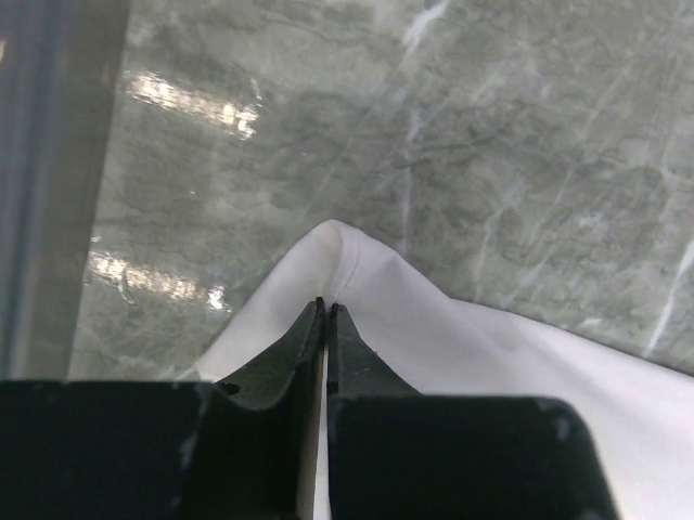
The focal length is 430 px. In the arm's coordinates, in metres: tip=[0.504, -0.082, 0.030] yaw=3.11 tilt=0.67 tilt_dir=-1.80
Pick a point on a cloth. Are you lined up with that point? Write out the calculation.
Cloth: at (447, 346)
Spot straight below the gripper: (325, 303)
Offset right in the image: about 0.049 m
Offset up in the image: about -0.020 m
Image right, in the arm's axes = (cos(yaw), sin(yaw)) = (cos(3.11), sin(3.11)) = (-1.000, 0.032)
Image up, in the arm's axes = (-sin(yaw), cos(yaw)) = (-0.032, -1.000)
Move = offset right * image right + offset up * image up = 0.049 * (-1.000, 0.032) + (-0.020) * (-0.032, -1.000) = (-0.048, 0.022) m
Goal = tip + move = (0.504, -0.082) + (-0.048, 0.022) = (0.456, -0.060) m
Length of the move = sqrt((-0.048)^2 + 0.022^2) = 0.053 m
Lined up (within 0.02 m)? 0.053 >= 0.02, so no
